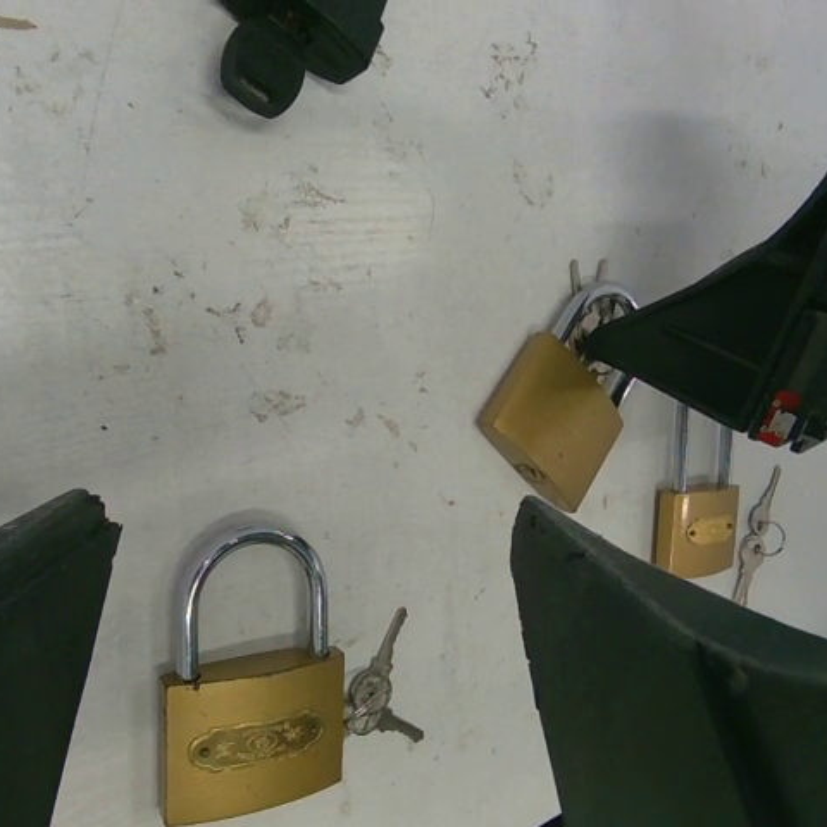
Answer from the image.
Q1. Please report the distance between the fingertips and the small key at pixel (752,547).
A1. Estimated at 0.380 m.

